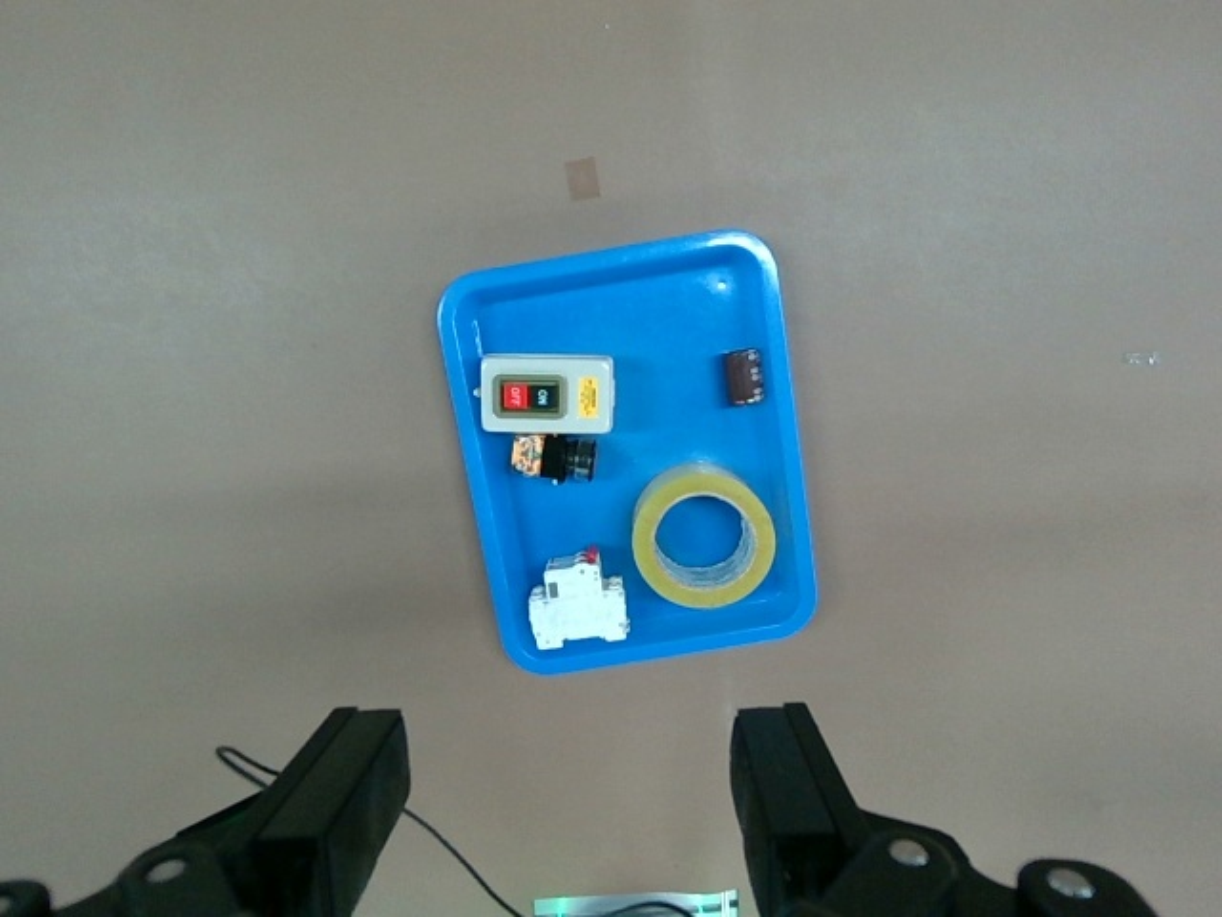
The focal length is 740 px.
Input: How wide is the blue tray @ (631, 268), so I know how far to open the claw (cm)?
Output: About 26.7 centimeters.
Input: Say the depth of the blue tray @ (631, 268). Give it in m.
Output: 0.578 meters, roughly.
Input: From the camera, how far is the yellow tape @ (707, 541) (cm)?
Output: 63.4 centimeters from the camera.
